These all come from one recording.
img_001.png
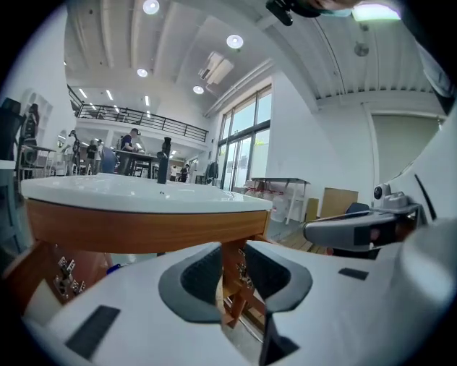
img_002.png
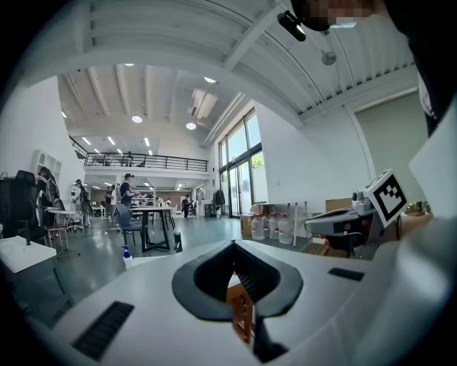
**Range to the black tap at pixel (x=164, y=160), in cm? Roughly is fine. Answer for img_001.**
The camera is 42 cm from the black tap at pixel (x=164, y=160).

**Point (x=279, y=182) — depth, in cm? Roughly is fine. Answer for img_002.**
Roughly 253 cm from the viewpoint.

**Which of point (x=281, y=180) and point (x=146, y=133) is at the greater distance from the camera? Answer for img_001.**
Point (x=146, y=133), I'd say.

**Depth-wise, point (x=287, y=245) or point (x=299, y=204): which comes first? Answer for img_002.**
Point (x=287, y=245) is the nearer one.

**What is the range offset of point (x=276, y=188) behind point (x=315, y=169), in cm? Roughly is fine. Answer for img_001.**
65 cm farther.

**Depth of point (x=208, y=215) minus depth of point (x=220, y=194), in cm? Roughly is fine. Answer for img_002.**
by 105 cm

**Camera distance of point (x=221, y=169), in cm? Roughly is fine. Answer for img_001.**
514 cm.

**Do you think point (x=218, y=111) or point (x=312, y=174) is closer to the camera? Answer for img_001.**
Point (x=312, y=174) is closest.

